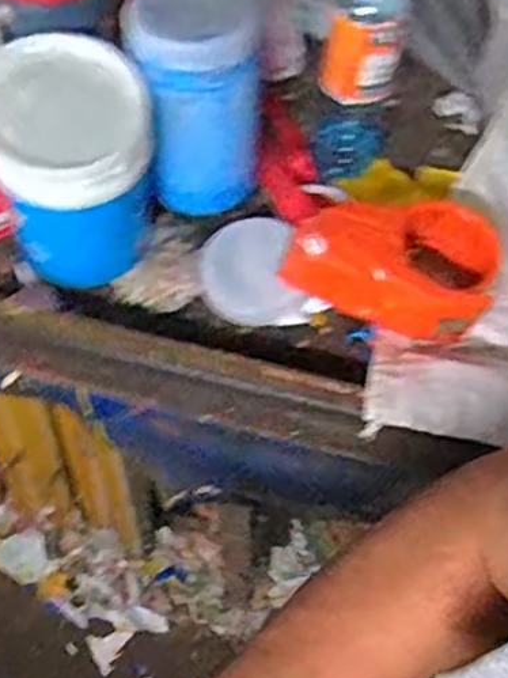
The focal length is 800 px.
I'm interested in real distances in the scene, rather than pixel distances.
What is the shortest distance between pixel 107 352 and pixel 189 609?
2.943 ft

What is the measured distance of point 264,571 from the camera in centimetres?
138.7

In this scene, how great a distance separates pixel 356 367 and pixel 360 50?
227 mm

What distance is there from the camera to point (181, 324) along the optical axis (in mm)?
628

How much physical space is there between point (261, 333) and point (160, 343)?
0.083 metres

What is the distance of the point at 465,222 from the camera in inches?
24.68

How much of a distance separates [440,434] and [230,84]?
288 mm

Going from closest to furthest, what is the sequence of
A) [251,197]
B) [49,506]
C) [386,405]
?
[386,405], [251,197], [49,506]

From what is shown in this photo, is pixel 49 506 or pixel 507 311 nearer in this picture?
pixel 507 311

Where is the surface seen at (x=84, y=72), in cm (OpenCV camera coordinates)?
(-11.5, -17.7, 57.6)

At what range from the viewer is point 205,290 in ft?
2.121

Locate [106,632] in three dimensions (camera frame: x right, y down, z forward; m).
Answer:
(-0.264, 0.522, 1.361)

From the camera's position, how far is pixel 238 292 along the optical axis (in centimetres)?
63.5

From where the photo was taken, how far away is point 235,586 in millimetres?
1389

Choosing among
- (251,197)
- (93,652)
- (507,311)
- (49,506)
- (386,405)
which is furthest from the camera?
(93,652)

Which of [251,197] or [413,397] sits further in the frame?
[251,197]

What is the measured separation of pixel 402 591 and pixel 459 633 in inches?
1.41

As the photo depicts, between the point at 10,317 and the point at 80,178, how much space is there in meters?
0.120

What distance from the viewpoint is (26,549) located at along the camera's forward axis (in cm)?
134.9

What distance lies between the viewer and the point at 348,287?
23.43 inches

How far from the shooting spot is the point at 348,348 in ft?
2.099

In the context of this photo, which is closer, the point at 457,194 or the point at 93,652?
the point at 457,194

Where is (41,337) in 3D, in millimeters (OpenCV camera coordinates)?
(-163, 1, 619)
